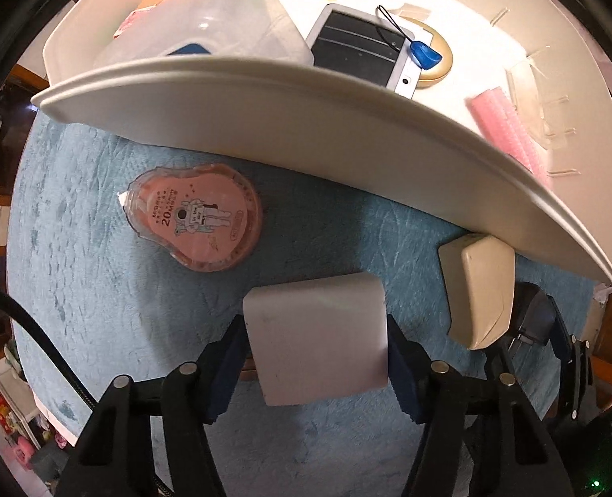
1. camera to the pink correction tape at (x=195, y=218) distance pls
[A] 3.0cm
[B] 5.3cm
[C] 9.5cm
[C]
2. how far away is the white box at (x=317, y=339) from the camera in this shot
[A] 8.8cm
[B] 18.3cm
[A]
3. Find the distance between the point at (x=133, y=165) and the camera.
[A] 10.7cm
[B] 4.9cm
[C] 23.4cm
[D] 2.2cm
[A]
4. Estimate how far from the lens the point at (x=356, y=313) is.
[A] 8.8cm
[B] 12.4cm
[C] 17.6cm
[A]
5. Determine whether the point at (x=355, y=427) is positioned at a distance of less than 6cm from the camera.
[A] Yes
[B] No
[B]
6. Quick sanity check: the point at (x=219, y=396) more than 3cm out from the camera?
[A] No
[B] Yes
[B]
